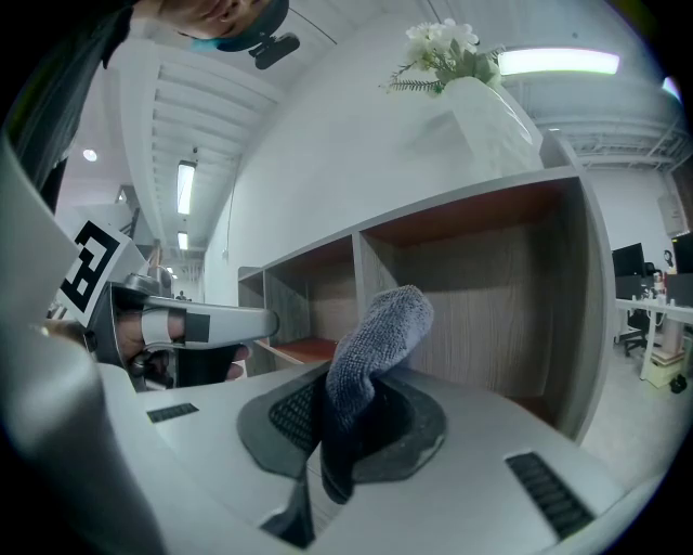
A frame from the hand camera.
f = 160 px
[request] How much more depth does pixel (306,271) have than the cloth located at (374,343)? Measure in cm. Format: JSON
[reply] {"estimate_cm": 37.6}
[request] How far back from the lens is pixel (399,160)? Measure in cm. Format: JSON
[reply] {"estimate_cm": 29.9}
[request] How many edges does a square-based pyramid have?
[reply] A square-based pyramid has eight edges.
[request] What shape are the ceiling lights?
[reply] The ceiling lights are mostly long, narrow rectangles.
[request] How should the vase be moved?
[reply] Upright, with a steady grip
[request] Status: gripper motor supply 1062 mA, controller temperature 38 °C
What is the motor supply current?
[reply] The gripper motor supply current is 1062 mA.
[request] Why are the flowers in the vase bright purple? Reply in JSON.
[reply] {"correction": "The flowers are white, not purple."}
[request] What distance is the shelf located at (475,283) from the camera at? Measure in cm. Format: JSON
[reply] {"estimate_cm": 22.2}
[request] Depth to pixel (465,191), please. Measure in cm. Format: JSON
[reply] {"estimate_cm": 12.1}
